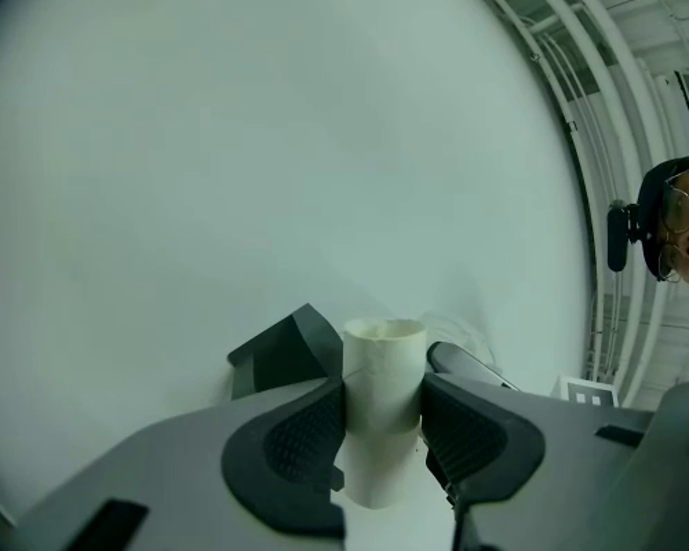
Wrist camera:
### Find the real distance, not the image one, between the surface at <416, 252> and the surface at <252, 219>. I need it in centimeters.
Just about 18.9 cm.

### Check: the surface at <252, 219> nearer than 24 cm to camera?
yes

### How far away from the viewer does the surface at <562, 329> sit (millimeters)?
Estimated at 525 mm.

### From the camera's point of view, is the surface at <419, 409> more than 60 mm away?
yes

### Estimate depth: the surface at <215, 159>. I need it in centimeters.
Close to 17.0 cm.

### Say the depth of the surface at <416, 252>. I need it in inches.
It's about 9.9 in away.

